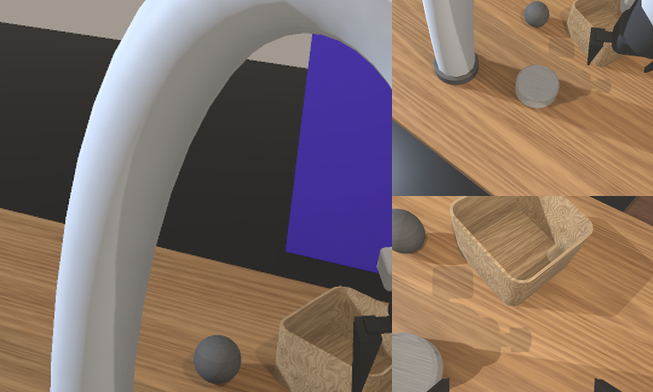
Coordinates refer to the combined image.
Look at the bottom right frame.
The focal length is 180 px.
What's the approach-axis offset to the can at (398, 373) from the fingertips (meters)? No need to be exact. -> 0.08
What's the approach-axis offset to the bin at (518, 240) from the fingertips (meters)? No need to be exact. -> 0.20
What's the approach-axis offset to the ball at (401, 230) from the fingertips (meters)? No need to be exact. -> 0.13
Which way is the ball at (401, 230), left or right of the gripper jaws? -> left
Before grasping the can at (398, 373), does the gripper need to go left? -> Yes.
